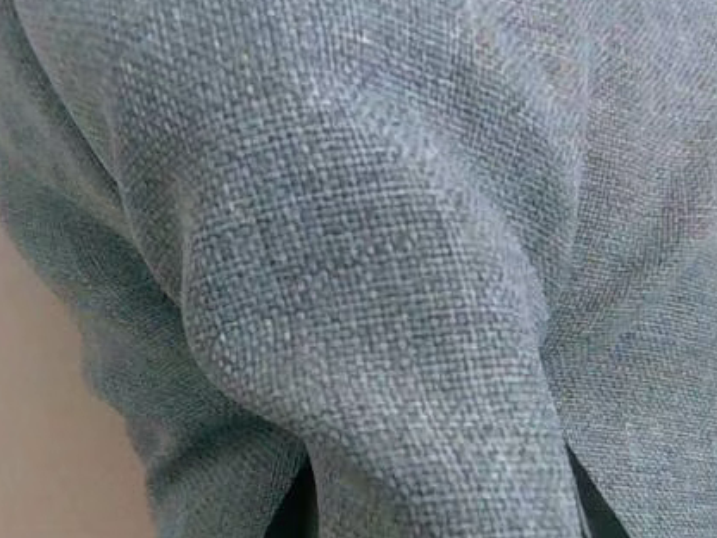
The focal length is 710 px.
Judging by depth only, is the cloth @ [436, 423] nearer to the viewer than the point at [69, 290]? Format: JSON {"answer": true}
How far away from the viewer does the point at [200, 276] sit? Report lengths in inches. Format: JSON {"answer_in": 2.6}
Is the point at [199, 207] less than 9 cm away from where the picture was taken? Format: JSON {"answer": true}
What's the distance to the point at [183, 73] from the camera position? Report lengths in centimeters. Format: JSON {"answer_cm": 7.1}
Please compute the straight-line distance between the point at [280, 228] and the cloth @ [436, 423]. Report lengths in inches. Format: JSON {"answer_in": 0.9}
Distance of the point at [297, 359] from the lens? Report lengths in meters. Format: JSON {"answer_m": 0.063}
